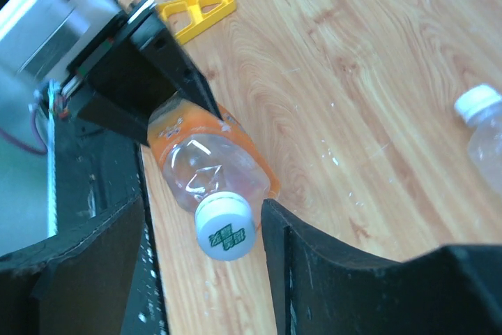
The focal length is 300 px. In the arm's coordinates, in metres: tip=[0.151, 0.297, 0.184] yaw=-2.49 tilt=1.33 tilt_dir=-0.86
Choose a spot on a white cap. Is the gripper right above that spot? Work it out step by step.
White cap: at (225, 226)
Where the gripper would land: (203, 204)
Gap right in the image ≈ 0.012 m
Gap up in the image ≈ -0.013 m
Image right, in the arm's axes = (cos(yaw), sin(yaw)) = (cos(-2.49), sin(-2.49)) = (-0.795, -0.606)
Image up, in the arm's axes = (-sin(yaw), cos(yaw)) = (0.606, -0.795)
Move = gap right * image right + gap up * image up = 0.012 * (-0.795, -0.606) + (-0.013) * (0.606, -0.795) = (-0.017, 0.003) m
Target = tip + move = (0.151, 0.297) + (-0.017, 0.003) = (0.134, 0.300) m
Distance to move = sqrt((-0.017)^2 + 0.003^2) = 0.017 m
Lined up (within 0.02 m)? 0.017 < 0.02, so yes
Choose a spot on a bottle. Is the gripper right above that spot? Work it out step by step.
Bottle: at (221, 179)
Where the gripper would land: (203, 204)
Gap right in the image ≈ 0.006 m
Gap up in the image ≈ 0.018 m
Image right, in the arm's axes = (cos(yaw), sin(yaw)) = (cos(-2.49), sin(-2.49)) = (-0.795, -0.606)
Image up, in the arm's axes = (-sin(yaw), cos(yaw)) = (0.606, -0.795)
Move = gap right * image right + gap up * image up = 0.006 * (-0.795, -0.606) + 0.018 * (0.606, -0.795) = (0.006, -0.018) m
Target = tip + move = (0.151, 0.297) + (0.006, -0.018) = (0.157, 0.279) m
Distance to move = sqrt(0.006^2 + (-0.018)^2) = 0.019 m
Lined up (within 0.02 m)? 0.019 < 0.02, so yes
